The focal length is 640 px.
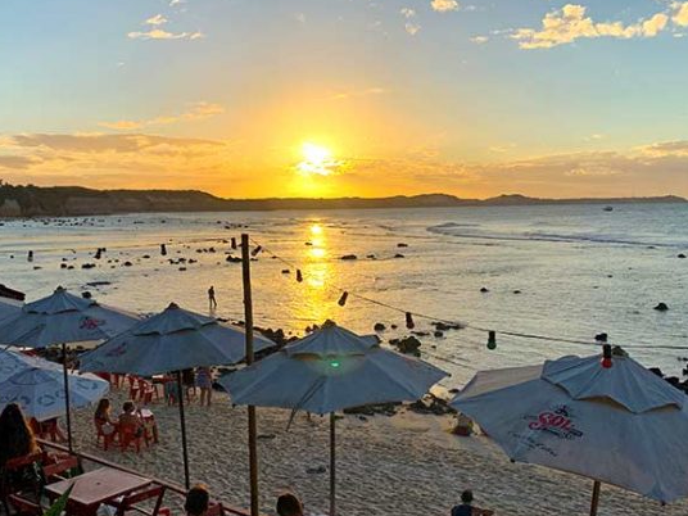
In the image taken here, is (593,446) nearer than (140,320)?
Yes

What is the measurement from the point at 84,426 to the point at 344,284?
38320 mm

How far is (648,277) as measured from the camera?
5451 centimetres

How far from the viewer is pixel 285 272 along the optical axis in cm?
6188

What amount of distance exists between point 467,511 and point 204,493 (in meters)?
6.31

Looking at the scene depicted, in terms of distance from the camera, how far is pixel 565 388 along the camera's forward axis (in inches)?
185

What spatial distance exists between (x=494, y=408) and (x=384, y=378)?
4.57 ft

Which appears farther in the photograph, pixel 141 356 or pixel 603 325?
pixel 603 325

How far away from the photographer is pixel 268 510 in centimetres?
1140

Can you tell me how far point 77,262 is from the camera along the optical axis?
2681 inches

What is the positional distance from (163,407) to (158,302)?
85.2 ft

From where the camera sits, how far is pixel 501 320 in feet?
121

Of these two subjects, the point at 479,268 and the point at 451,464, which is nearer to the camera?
the point at 451,464

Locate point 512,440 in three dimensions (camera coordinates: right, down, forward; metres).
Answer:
(1.18, 1.29, 4.54)

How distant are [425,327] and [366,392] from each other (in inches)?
1144

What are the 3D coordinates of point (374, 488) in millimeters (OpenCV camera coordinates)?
(602, 4644, 12915)

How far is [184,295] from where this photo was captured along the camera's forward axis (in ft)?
151

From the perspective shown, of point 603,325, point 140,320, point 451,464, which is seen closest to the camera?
point 140,320

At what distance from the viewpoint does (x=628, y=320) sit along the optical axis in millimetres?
36363

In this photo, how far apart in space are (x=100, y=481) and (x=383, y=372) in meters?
3.09

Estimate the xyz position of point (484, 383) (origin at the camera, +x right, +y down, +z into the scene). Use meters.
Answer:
(1.21, 1.08, 5.56)

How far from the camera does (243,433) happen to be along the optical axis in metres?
16.2

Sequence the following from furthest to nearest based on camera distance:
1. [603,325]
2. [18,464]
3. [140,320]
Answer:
[603,325] → [140,320] → [18,464]
